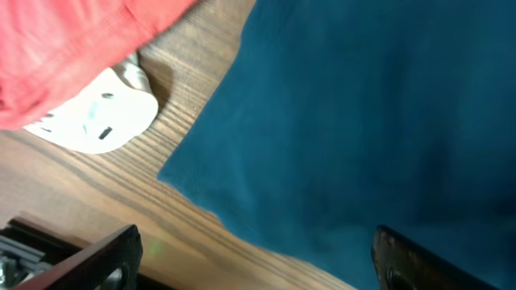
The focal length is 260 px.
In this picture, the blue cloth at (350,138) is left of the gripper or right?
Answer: Right, judging by the image.
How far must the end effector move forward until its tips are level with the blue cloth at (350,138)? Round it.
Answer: 0.08 m forward.
